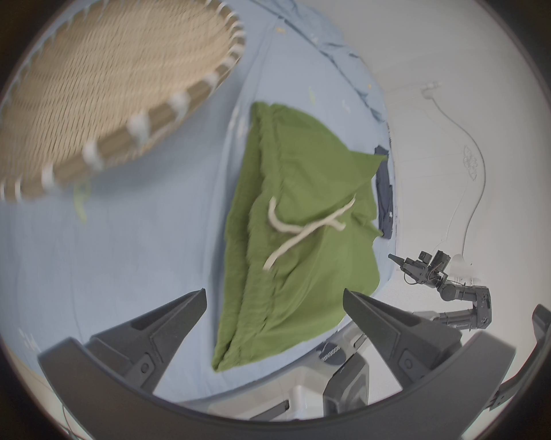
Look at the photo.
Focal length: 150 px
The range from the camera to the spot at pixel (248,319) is 12.8 centimeters.
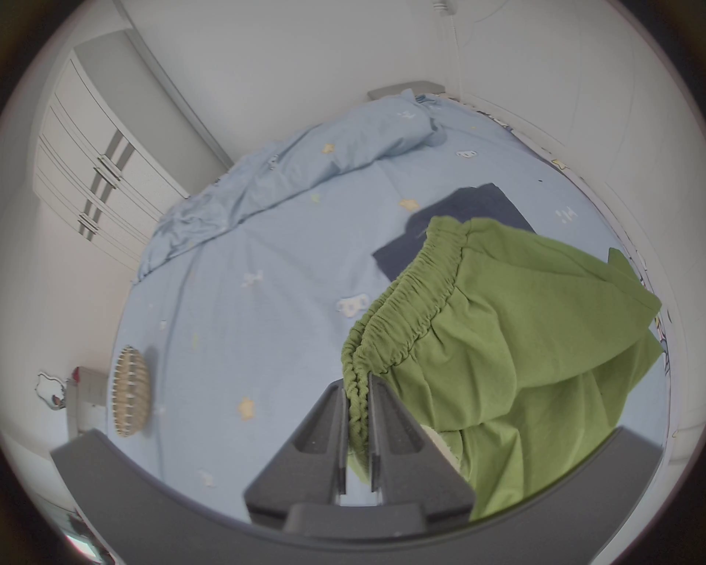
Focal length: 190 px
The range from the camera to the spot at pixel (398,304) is 14.1 centimeters.
